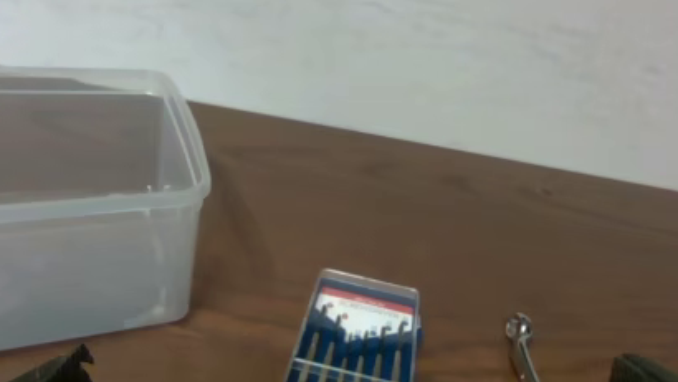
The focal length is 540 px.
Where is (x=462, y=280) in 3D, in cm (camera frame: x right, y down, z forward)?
(9.5, 6.8, 40.9)

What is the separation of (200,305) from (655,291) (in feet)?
1.186

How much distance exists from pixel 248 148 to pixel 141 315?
0.870ft

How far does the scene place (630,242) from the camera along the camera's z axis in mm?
499

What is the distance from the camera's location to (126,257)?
0.909 feet

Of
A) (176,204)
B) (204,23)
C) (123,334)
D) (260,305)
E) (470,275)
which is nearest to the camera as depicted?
(176,204)

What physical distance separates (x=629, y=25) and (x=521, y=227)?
0.753 feet

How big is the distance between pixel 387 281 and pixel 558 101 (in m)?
0.309

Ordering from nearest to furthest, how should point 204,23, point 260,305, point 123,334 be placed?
point 123,334
point 260,305
point 204,23

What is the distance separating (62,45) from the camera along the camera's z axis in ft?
1.932

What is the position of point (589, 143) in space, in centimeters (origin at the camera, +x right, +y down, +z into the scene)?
(27.6, -5.3, 58.7)

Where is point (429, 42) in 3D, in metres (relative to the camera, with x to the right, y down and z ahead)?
(0.092, -0.151, 0.546)

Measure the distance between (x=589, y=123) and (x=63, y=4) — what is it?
0.572 meters

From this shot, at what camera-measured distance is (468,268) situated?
423 millimetres

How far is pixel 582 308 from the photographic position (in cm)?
40.0

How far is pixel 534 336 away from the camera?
366mm

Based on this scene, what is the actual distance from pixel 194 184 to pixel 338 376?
13.5 centimetres

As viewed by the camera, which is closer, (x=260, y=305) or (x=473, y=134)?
(x=260, y=305)

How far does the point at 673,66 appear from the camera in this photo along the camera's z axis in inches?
21.21

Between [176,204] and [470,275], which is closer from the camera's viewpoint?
[176,204]

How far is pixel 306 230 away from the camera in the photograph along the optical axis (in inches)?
17.13

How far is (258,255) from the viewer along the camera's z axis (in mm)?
397

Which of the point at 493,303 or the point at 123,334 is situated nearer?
the point at 123,334
